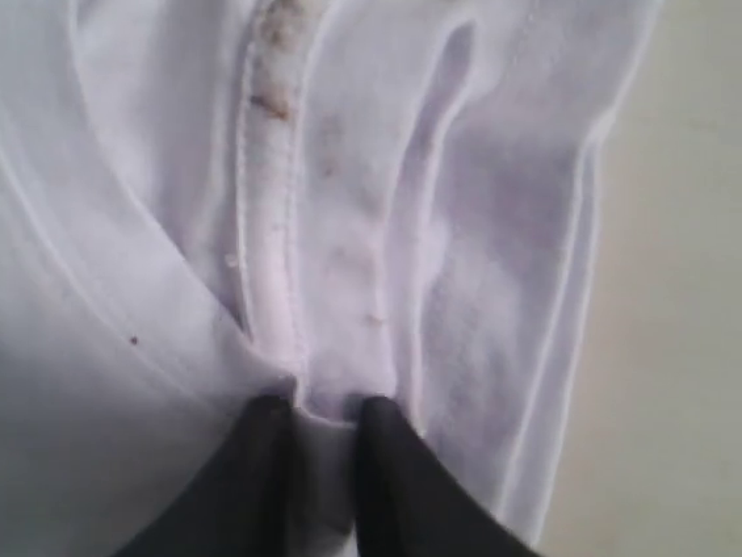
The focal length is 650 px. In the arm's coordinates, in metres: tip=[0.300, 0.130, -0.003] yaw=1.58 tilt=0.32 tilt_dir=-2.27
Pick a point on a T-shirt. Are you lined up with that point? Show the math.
T-shirt: at (322, 410)
Where the gripper would land: (316, 438)
Error right in the image ≈ 0.003 m
Error up in the image ≈ 0.010 m
Image right, in the arm's axes = (cos(yaw), sin(yaw)) = (cos(1.58), sin(1.58)) = (-0.009, 1.000)
Image up, in the arm's axes = (-sin(yaw), cos(yaw)) = (-1.000, -0.009)
Move = error right × image right + error up × image up = 0.003 × (-0.009, 1.000) + 0.010 × (-1.000, -0.009) = (-0.010, 0.003) m
New position = tip + move = (0.300, 0.130) + (-0.010, 0.003) = (0.290, 0.133) m
Distance to move = √((-0.010)² + 0.003²) = 0.010 m
Lined up (within 0.02 m)? 0.010 < 0.02, so yes
